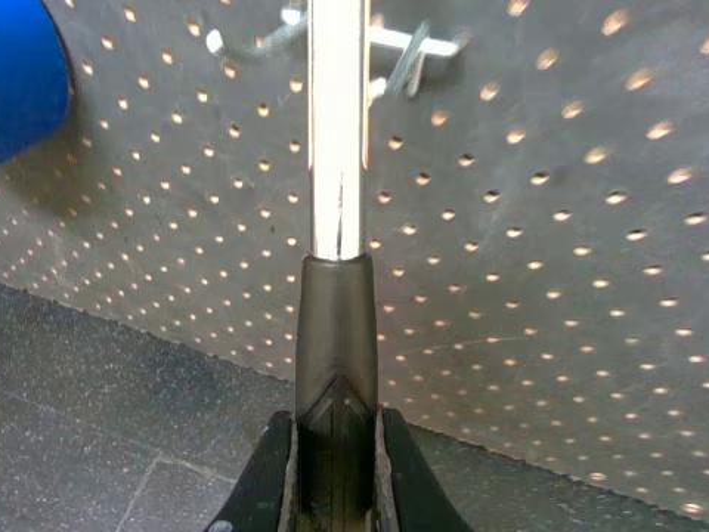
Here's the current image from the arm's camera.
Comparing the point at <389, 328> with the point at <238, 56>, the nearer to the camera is the point at <238, 56>.
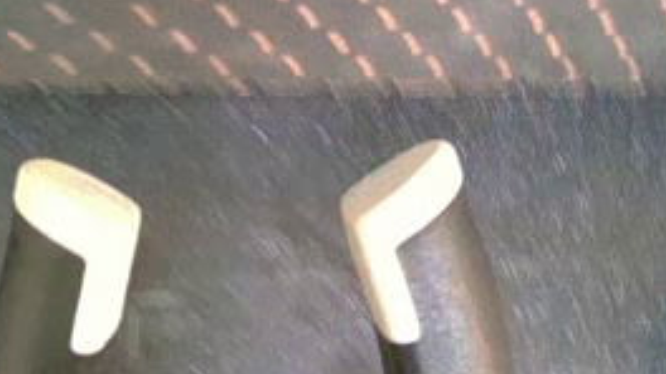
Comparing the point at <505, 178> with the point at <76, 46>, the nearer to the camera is the point at <76, 46>.
